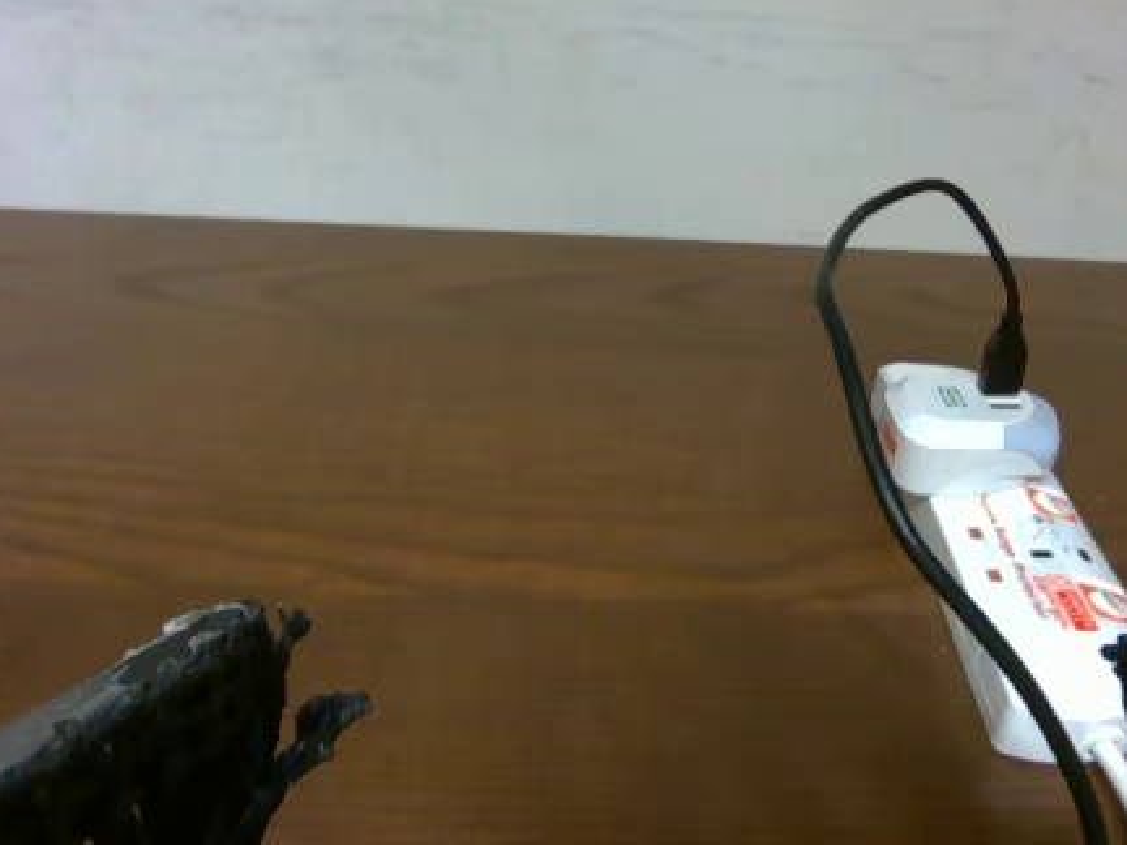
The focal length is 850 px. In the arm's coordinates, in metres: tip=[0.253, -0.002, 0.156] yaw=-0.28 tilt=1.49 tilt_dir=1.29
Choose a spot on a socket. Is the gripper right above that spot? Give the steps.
Socket: at (1013, 559)
Spot straight below the gripper: below the image
Gap right in the image ≈ 0.123 m
Gap up in the image ≈ 0.174 m
Image right, in the arm's axes = (cos(yaw), sin(yaw)) = (cos(-0.28), sin(-0.28)) = (0.961, -0.276)
Image up, in the arm's axes = (-sin(yaw), cos(yaw)) = (0.276, 0.961)
Move = gap right × image right + gap up × image up = 0.123 × (0.961, -0.276) + 0.174 × (0.276, 0.961) = (0.166, 0.133) m
New position = tip + move = (0.253, -0.002) + (0.166, 0.133) = (0.419, 0.131) m
Length of the move = √(0.166² + 0.133²) = 0.213 m
Lined up (within 0.02 m)? 0.213 ≥ 0.02, so no
